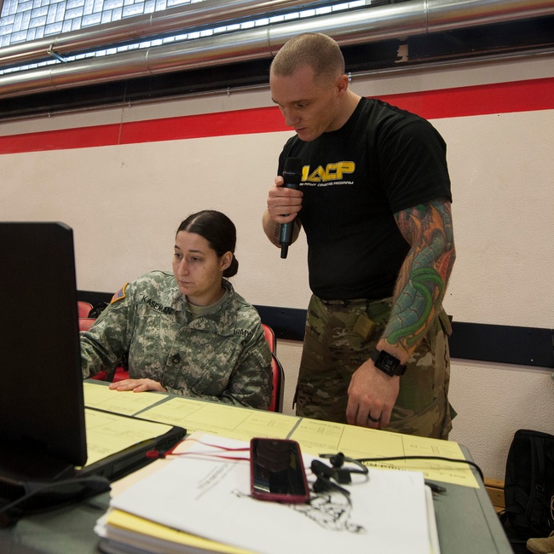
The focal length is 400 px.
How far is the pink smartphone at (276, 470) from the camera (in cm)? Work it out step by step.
Edges: (279, 439), (279, 503)
Real size across the line of sight ≈ 7.9 cm
Apparent size = 503 - 439 = 64 px
Distance from the camera = focal length * real size / apparent size = 400 * 7.9 / 64 = 49.4 cm
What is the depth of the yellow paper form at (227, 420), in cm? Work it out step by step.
Edges: (148, 408), (290, 431)
Real size across the line of sight ≈ 29.6 cm
Apparent size = sqrt((290 - 148)^2 + (431 - 408)^2) = 144 px
Distance from the camera = focal length * real size / apparent size = 400 * 29.6 / 144 = 82.2 cm
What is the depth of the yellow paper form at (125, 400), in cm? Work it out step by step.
Edges: (83, 383), (167, 397)
Real size across the line of sight ≈ 19.7 cm
Apparent size = sqrt((167 - 83)^2 + (397 - 383)^2) = 85 px
Distance from the camera = focal length * real size / apparent size = 400 * 19.7 / 85 = 92.7 cm
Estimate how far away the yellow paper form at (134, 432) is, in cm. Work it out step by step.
Edges: (85, 428), (173, 427)
Real size across the line of sight ≈ 14.9 cm
Apparent size = sqrt((173 - 85)^2 + (428 - 427)^2) = 88 px
Distance from the camera = focal length * real size / apparent size = 400 * 14.9 / 88 = 67.7 cm
